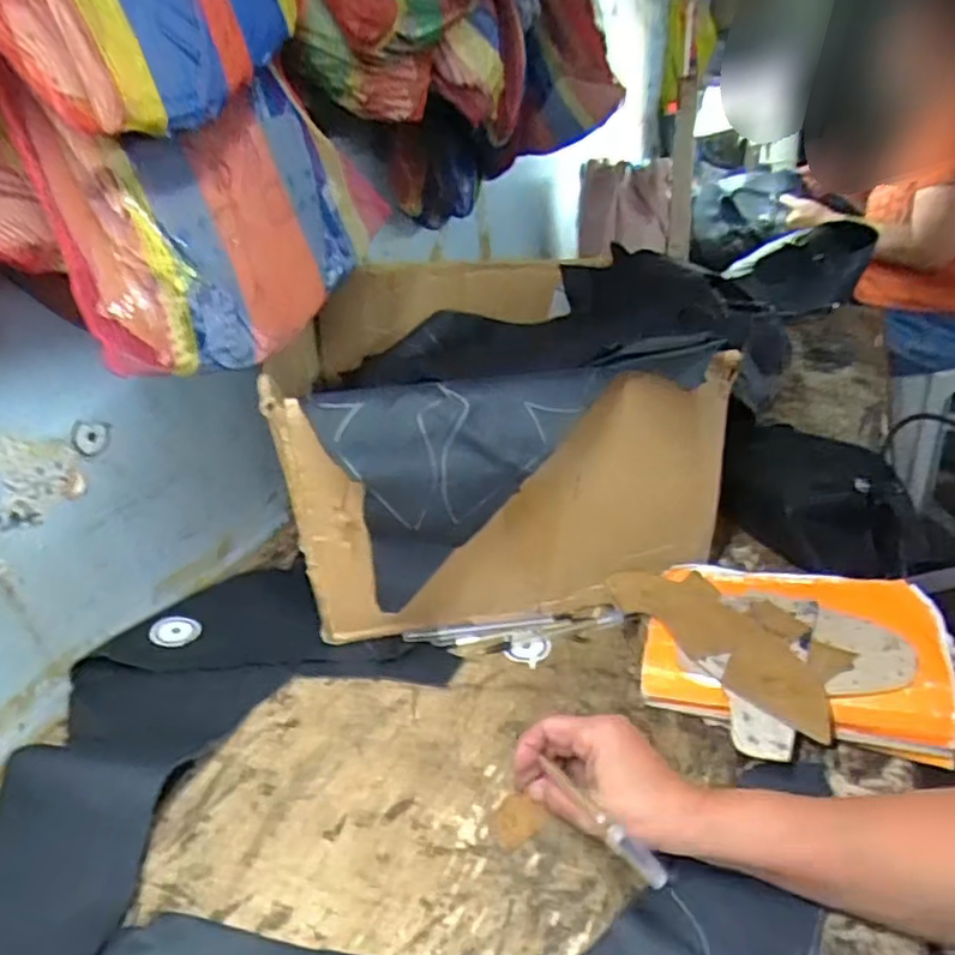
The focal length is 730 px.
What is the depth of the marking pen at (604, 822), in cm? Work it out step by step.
Edges: (539, 763), (665, 883)
Real size across the line of sight ≈ 10.0 cm
Size in the image = √((665 − 539)² + (883 − 763)²) = 174 px
Depth = focal length × real size / size in the image = 730 × 10.0 / 174 = 42.0 cm
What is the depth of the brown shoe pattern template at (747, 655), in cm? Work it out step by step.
Edges: (609, 580), (831, 708)
Real size across the line of sight ≈ 19.3 cm
Size in the image = √((831 − 609)² + (708 − 580)²) = 256 px
Depth = focal length × real size / size in the image = 730 × 19.3 / 256 = 55.0 cm
